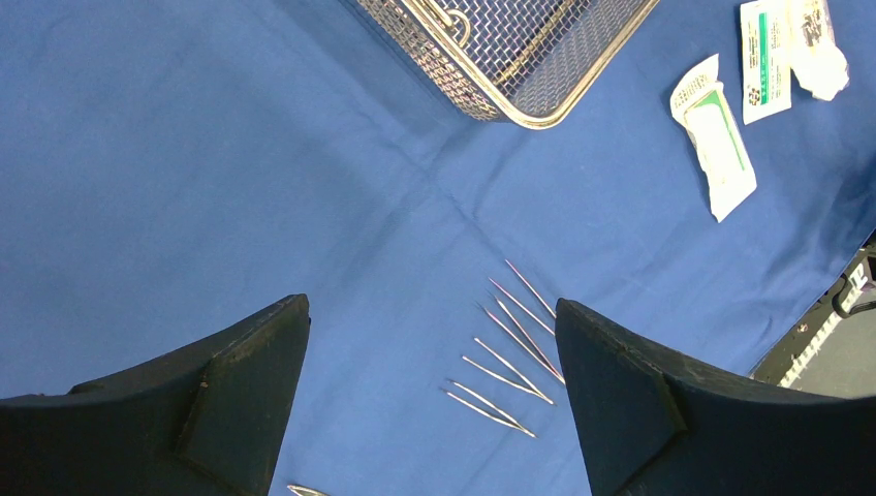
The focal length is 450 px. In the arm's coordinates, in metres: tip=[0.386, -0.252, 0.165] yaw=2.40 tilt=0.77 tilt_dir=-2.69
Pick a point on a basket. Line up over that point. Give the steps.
Basket: at (512, 56)
Going straight down, the gripper lands at: (357, 244)
Offset right in the image ≈ 0.104 m
Offset up in the image ≈ 0.119 m
Image right, in the arm's axes = (cos(yaw), sin(yaw)) = (cos(2.40), sin(2.40)) = (-0.737, 0.675)
Image up, in the arm's axes = (-sin(yaw), cos(yaw)) = (-0.675, -0.737)
Move = offset right × image right + offset up × image up = 0.104 × (-0.737, 0.675) + 0.119 × (-0.675, -0.737) = (-0.157, -0.018) m
New position = tip + move = (0.386, -0.252) + (-0.157, -0.018) = (0.229, -0.270) m
Length of the move = √((-0.157)² + (-0.018)²) = 0.158 m
Lined up already (within 0.02 m)? 0.158 ≥ 0.02, so no
